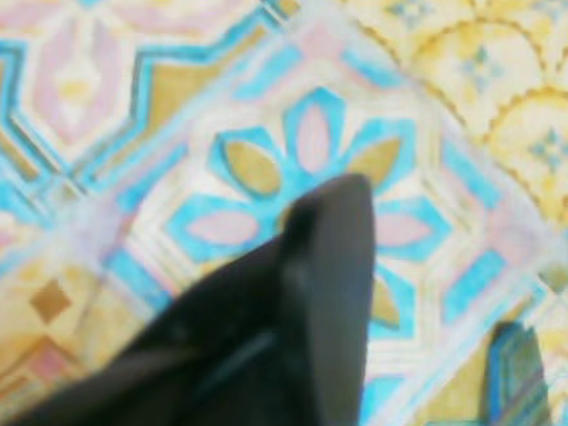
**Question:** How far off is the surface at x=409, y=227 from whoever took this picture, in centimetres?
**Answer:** 18.1 centimetres.

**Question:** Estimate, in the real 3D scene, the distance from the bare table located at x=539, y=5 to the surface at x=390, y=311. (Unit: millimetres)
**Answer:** 94 millimetres.

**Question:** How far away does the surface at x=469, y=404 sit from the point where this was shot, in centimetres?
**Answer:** 16.6 centimetres.

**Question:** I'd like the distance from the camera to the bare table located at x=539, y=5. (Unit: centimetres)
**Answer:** 19.2 centimetres.

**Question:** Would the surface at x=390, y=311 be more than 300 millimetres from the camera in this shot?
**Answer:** Nope.

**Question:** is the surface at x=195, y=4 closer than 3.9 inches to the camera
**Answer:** Nope.

